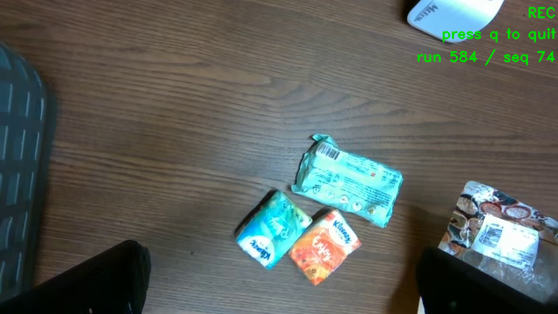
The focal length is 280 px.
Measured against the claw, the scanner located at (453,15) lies right.
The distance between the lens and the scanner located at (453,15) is 339mm.
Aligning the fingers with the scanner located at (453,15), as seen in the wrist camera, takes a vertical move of 77mm up.
